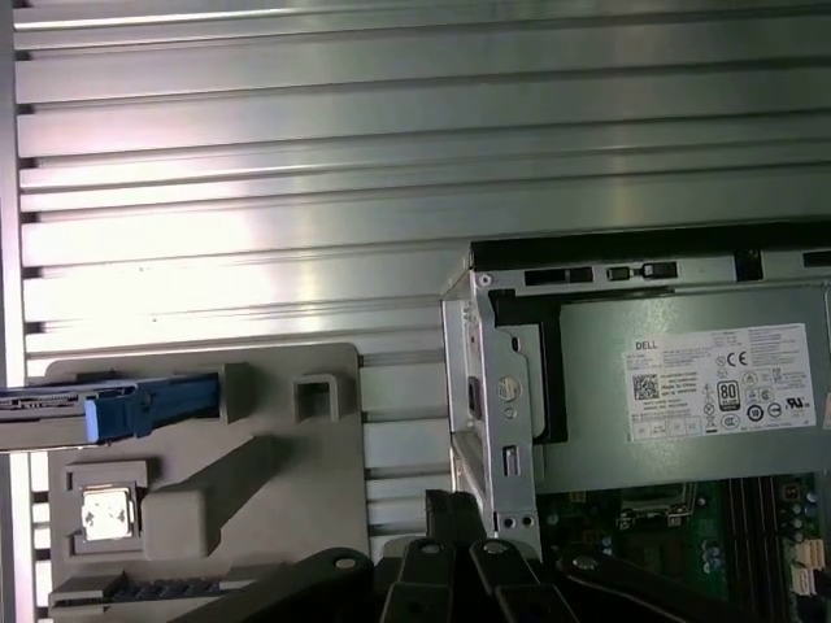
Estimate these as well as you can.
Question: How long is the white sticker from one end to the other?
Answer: 3.0in

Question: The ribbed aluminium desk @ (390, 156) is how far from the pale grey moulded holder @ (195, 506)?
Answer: 10.3in

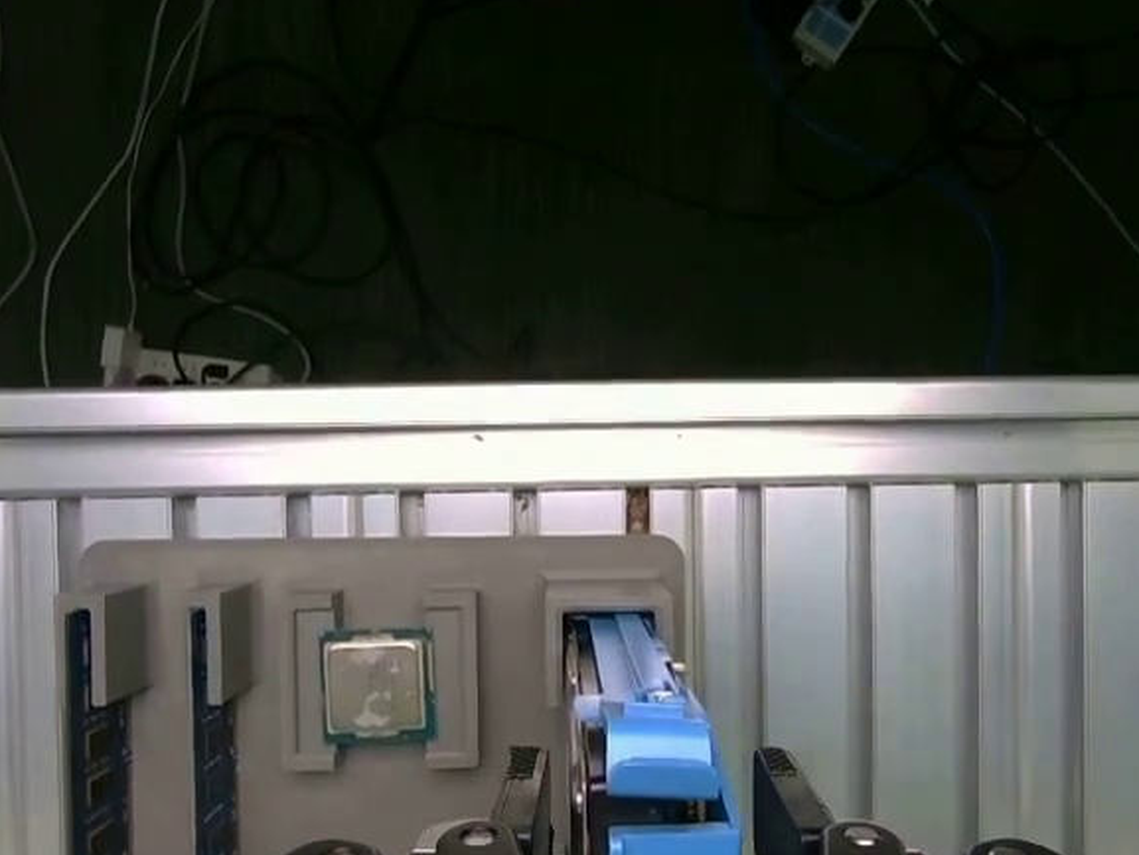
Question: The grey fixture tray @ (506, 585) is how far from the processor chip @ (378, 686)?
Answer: 2.1in

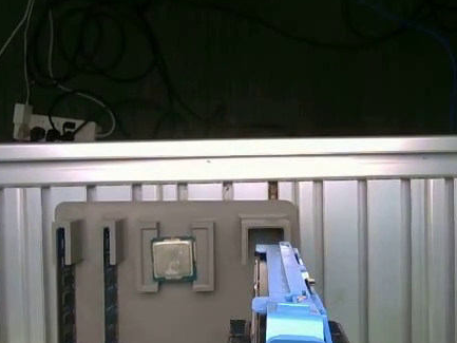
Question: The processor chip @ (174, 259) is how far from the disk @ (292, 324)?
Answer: 9.3in

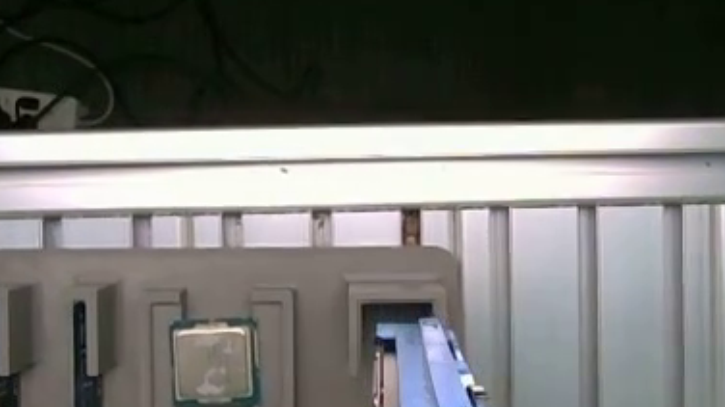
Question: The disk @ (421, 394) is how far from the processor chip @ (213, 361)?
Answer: 6.5in

